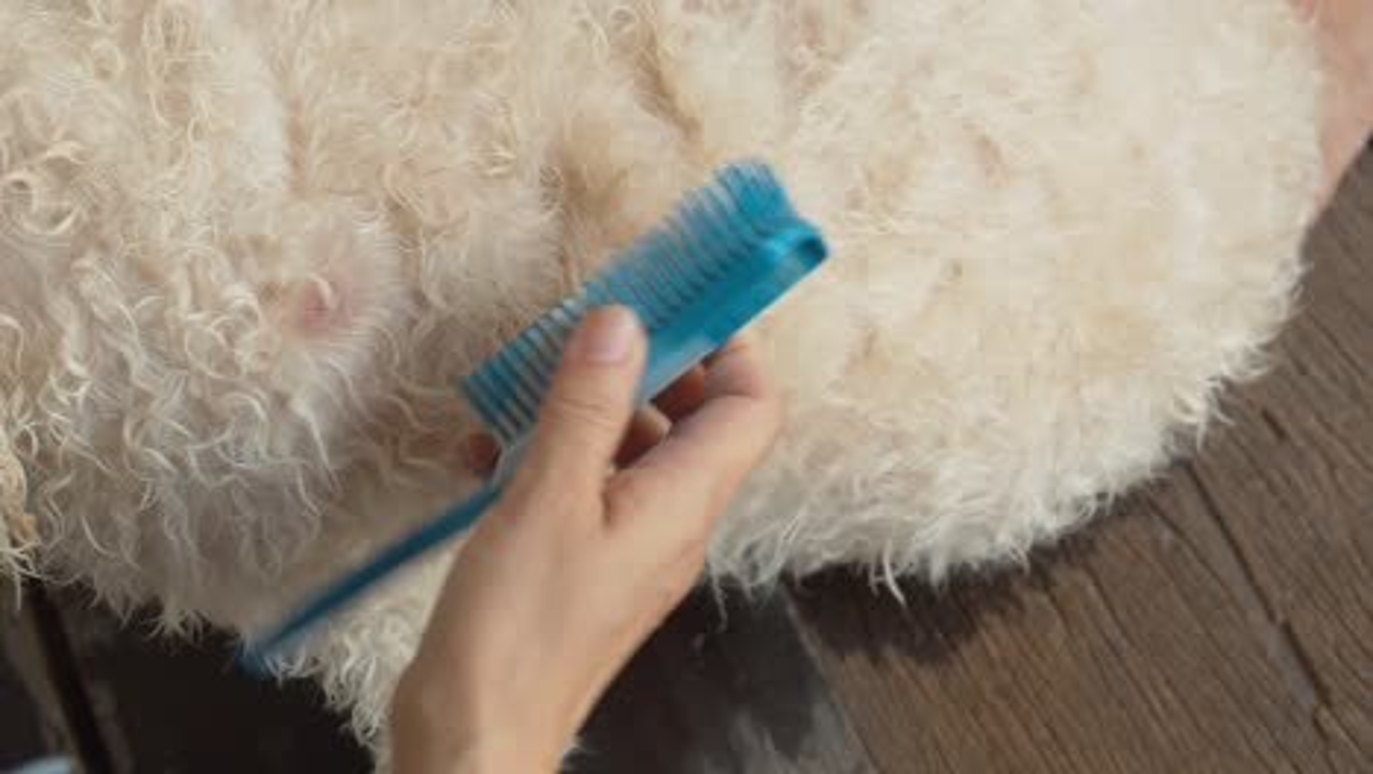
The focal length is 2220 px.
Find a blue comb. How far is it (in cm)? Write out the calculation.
Location: (664, 297)
Edges: (242, 655), (781, 197)
Size in pixels = sqrt((781 - 242)^2 + (655 - 197)^2) = 707 px
Physical size: about 20.5 cm
Depth = focal length * physical size / size in pixels = 2220 * 20.5 / 707 = 64.4 cm
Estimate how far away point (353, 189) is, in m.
0.703
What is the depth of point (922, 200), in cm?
73.1
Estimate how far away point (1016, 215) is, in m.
0.744
